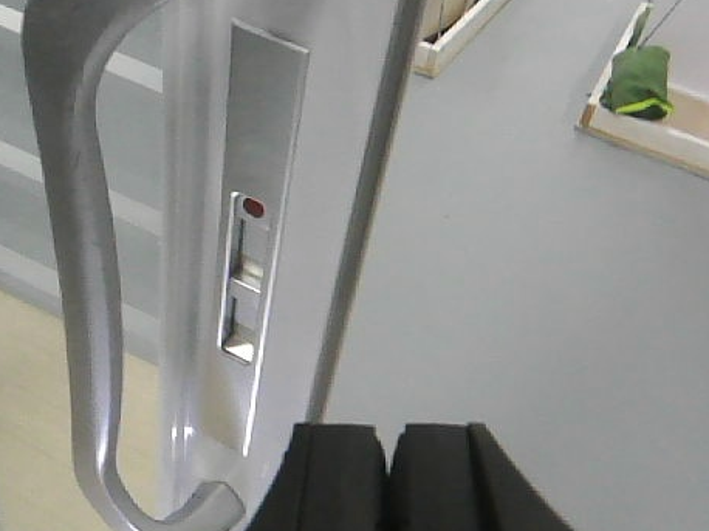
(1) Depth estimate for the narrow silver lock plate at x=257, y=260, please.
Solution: 0.33 m.
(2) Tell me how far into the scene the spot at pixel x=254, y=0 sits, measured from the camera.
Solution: 0.26 m.
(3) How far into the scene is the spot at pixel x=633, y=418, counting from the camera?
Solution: 1.56 m.
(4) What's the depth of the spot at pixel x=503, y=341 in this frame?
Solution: 1.67 m.
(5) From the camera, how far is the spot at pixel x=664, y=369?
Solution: 1.69 m.
